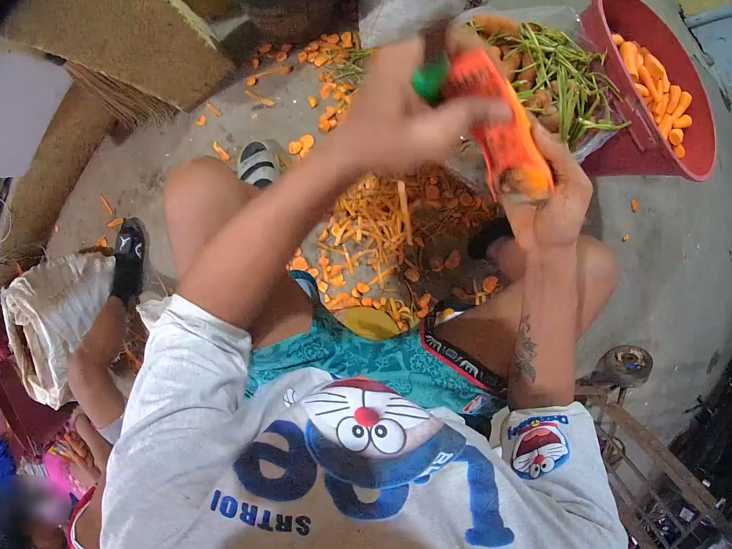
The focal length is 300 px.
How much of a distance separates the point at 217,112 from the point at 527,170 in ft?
2.932

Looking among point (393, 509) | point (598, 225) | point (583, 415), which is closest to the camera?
point (393, 509)

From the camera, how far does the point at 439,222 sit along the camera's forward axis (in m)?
0.793

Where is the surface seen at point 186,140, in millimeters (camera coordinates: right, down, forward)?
(-572, -429, 755)

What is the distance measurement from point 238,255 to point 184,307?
7.3cm

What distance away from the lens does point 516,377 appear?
1.037 ft

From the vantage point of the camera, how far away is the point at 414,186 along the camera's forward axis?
30.44 inches

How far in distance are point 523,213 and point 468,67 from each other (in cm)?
14.1

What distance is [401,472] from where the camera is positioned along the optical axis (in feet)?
0.704

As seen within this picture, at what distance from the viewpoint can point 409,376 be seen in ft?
1.350

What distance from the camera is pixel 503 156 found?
7.94 inches

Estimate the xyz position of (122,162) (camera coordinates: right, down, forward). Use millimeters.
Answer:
(-885, -415, 760)

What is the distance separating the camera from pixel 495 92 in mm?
162

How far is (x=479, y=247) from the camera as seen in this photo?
80.4 cm

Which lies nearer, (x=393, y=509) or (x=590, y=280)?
(x=393, y=509)

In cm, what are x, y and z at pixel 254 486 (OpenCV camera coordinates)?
(-7.8, 14.2, 15.5)

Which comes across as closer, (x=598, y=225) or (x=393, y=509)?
(x=393, y=509)

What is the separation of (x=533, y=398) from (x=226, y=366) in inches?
13.25

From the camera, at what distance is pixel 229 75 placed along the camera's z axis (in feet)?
2.301

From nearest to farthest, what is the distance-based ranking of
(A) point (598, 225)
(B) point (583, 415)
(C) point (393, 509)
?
(C) point (393, 509) → (B) point (583, 415) → (A) point (598, 225)

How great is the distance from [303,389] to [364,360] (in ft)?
0.416

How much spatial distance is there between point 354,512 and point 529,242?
0.906ft
